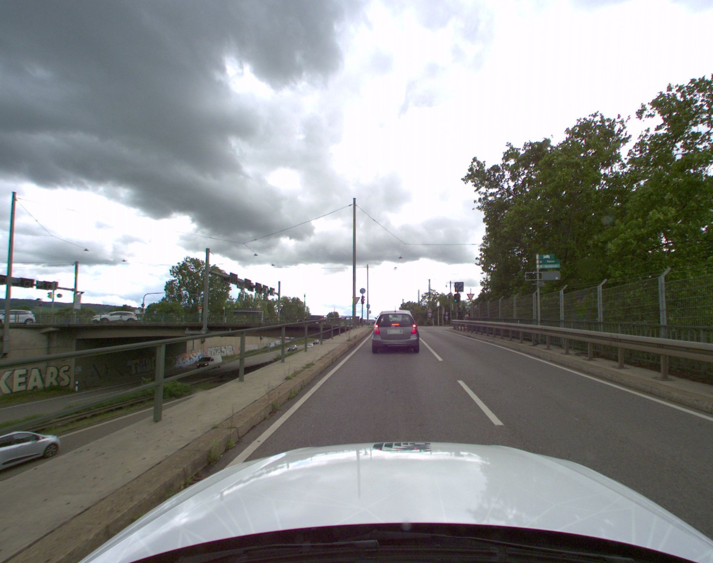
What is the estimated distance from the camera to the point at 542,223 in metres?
15.5

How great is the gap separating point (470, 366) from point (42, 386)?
44421 mm

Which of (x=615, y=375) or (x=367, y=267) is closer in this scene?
(x=615, y=375)

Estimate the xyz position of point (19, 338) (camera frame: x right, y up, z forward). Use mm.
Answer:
(-30370, -5289, 35871)

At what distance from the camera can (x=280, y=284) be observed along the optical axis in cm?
6367

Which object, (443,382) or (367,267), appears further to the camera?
(367,267)

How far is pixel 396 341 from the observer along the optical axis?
12.2 metres

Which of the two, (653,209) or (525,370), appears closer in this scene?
(525,370)

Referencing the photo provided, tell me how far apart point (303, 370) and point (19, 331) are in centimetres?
4052

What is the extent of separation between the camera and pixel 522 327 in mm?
13926

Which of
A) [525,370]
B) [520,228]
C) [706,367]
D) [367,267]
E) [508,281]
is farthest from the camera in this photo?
[367,267]

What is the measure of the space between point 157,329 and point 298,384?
1533 inches

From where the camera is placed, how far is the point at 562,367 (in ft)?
28.1

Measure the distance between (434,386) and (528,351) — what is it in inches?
263

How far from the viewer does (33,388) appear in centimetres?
3668

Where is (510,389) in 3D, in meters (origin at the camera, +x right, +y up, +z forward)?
(2.95, -2.03, 6.31)

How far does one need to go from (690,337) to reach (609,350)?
2731mm

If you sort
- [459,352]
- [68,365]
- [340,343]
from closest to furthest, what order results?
[459,352] → [340,343] → [68,365]

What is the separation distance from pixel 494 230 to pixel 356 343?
12.1 metres

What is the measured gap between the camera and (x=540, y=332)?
1186 centimetres

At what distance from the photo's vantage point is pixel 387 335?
12318mm

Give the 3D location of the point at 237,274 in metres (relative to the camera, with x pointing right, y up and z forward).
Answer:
(-14.13, 0.64, 45.18)

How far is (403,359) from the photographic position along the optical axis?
10744 mm
